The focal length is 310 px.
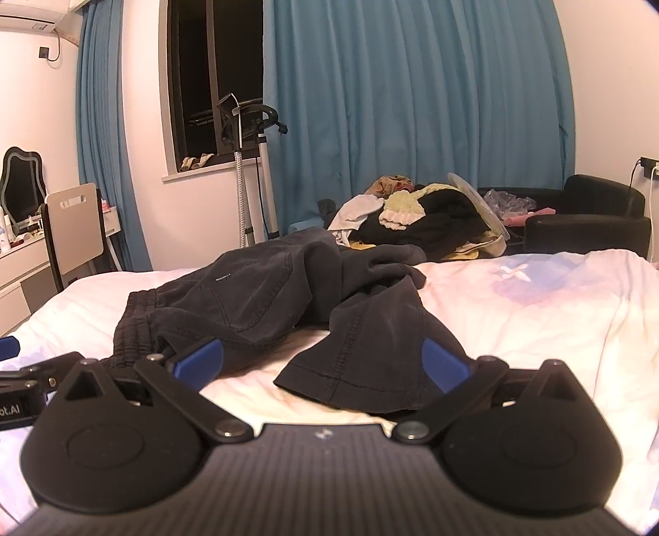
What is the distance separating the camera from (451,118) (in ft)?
4.179

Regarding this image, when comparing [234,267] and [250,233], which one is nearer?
[234,267]

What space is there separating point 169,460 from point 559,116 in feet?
6.350

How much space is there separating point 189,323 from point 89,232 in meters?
1.158

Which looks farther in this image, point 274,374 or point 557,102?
point 557,102

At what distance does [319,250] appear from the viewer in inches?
16.19

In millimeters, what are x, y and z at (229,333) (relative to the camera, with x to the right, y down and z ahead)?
(-109, 74, 335)

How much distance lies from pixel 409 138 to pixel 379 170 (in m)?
0.218

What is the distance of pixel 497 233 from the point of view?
1033 mm

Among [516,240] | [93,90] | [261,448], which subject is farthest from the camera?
[93,90]

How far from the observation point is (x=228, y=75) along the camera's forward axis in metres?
1.432

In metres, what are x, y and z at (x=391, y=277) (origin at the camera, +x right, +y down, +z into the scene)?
(0.095, 0.013, 0.429)

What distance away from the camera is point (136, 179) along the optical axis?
5.250 feet

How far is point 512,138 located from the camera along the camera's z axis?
49.71 inches

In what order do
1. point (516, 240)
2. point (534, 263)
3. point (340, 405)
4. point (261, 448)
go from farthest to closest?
1. point (516, 240)
2. point (534, 263)
3. point (340, 405)
4. point (261, 448)

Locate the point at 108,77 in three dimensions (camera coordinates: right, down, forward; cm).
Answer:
(-133.8, -117.5, 126.3)

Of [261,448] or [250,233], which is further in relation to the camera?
[250,233]

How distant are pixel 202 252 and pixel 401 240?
3.949 feet

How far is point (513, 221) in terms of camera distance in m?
1.136

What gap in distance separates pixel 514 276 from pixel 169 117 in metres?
1.875

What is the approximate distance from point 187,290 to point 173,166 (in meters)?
1.487

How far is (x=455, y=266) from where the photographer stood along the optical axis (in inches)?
20.66

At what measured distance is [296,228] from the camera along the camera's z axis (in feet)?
4.575
